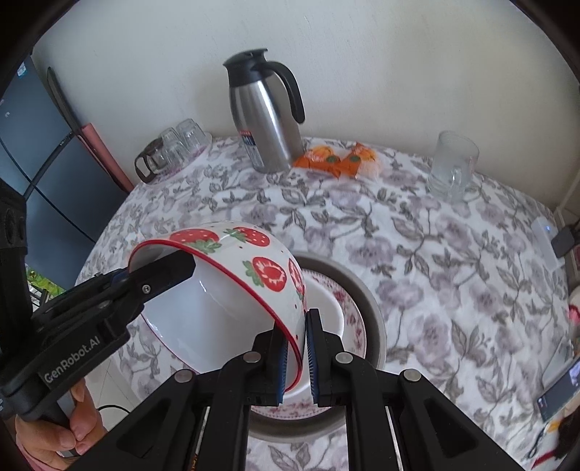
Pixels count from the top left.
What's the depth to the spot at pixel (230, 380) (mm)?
66
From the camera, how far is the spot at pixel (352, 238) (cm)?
34.9
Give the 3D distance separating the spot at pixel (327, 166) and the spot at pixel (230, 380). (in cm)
41.2
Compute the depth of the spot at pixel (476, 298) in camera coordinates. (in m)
0.248
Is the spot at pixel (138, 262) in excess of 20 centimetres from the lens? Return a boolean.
False
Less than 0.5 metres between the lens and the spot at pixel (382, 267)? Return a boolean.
True
